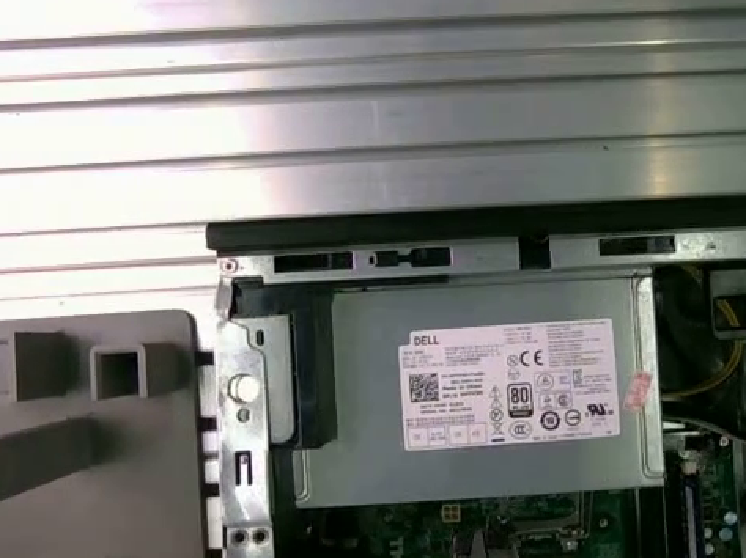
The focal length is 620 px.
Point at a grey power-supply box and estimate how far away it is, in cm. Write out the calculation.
Location: (485, 389)
Endpoints: (338, 398), (657, 379)
Size in pixels = √((657 - 338)² + (398 - 379)²) = 320 px
Real size ≈ 11.5 cm
Distance from the camera = focal length × real size / size in pixels = 620 × 11.5 / 320 = 22.3 cm
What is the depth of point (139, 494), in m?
0.368
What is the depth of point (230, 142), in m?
0.383
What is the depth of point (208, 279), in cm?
37.9
